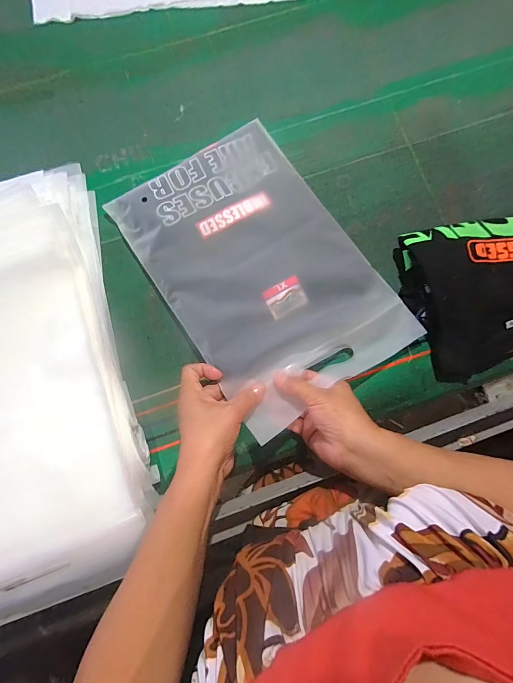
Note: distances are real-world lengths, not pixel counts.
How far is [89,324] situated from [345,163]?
401mm

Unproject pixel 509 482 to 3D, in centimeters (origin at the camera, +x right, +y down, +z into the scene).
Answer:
(21.4, 11.9, 27.5)

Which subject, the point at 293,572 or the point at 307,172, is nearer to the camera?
the point at 293,572

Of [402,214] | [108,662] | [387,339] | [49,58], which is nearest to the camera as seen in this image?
[108,662]

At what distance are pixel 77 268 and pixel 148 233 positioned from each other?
0.10m

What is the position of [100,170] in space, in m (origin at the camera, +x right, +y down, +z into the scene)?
(-0.216, -0.238, 0.451)

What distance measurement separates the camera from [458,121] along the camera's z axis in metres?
0.46

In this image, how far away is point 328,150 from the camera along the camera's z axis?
45.5 cm

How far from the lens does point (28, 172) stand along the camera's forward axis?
0.45 meters

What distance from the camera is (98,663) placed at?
251 millimetres

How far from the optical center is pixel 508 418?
0.39m

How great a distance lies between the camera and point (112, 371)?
38.2 cm

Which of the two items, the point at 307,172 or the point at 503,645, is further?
the point at 307,172

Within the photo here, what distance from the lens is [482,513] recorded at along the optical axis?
0.796 ft

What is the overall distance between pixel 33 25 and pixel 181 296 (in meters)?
0.51

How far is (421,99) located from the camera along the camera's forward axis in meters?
0.47

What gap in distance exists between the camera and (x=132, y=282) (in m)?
0.42

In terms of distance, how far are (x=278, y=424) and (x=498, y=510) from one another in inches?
7.88

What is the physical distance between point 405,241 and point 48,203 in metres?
0.43

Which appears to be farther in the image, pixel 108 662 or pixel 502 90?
pixel 502 90

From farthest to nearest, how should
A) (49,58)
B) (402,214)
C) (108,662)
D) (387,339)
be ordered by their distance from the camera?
(49,58) > (402,214) > (387,339) > (108,662)

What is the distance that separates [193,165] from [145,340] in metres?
0.24

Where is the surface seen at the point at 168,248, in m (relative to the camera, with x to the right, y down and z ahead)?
(-0.110, -0.116, 0.407)
